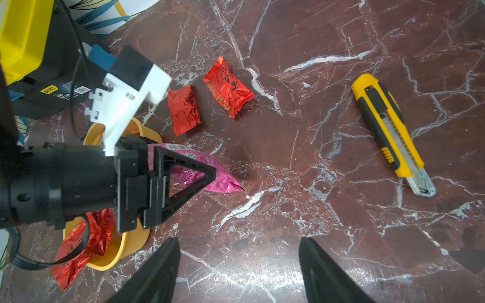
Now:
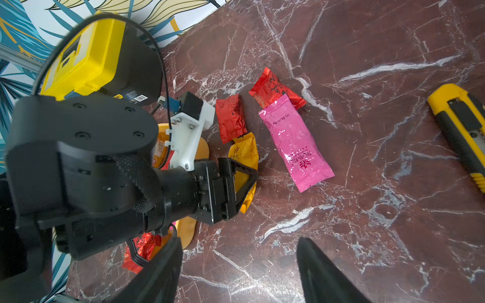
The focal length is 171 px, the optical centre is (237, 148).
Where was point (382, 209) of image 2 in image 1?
[319, 186]
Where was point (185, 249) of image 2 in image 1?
[140, 250]
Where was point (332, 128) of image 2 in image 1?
[278, 115]
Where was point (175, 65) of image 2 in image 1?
hidden
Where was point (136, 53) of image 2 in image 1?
[72, 38]
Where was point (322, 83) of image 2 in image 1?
[269, 73]
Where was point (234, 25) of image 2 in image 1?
[186, 13]
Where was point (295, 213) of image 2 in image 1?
[248, 199]
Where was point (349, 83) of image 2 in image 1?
[291, 73]
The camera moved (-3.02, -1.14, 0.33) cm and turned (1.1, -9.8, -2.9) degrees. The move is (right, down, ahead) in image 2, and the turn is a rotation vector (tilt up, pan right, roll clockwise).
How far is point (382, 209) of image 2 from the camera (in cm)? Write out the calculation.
Same point in image 1: (319, 186)
Lens distortion: small
Corrected for the turn = (319, 186) rotated by (-1.1, 9.8, 2.9) degrees = (357, 199)
Disparity in x = 357 - 382 = -25 px
Pixels from centre = 357 - 237 = 120 px
Depth = (focal length × move right - pixels from centre × move ahead) / disparity = (171 × (-3.02) - 120 × 0.33) / (-25) = (-516.42 - 39.6) / (-25) = -556.02 / (-25) = 22.2 cm
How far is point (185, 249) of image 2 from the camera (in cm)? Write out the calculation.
Same point in image 1: (140, 250)
Lens distortion: small, but non-square pixels can throw off triangulation
Depth by eye ≈ 35.4 cm
